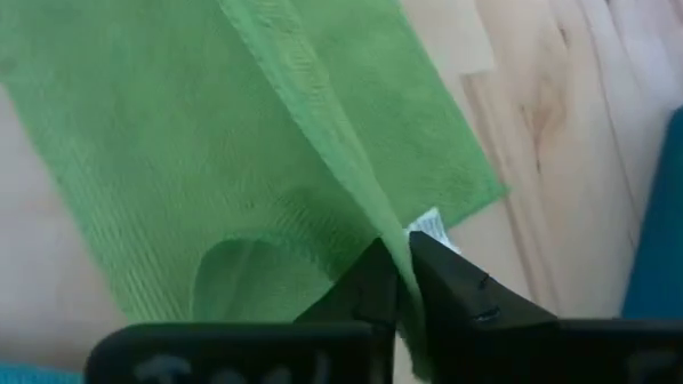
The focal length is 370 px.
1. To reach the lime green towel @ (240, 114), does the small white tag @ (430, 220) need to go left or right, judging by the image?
Left.
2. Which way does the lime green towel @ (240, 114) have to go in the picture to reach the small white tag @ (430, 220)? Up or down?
Down.
